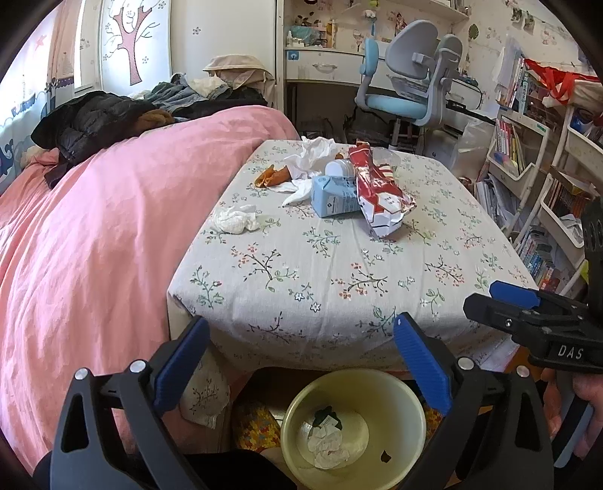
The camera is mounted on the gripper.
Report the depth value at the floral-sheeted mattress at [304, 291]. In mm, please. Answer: About 211 millimeters.
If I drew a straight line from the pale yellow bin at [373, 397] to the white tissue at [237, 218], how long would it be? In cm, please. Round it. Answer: About 39 centimeters.
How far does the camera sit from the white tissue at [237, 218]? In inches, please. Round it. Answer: About 11 inches.
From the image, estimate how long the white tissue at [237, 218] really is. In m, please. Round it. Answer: About 0.06 meters.
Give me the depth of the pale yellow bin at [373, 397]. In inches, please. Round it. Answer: About 14 inches.
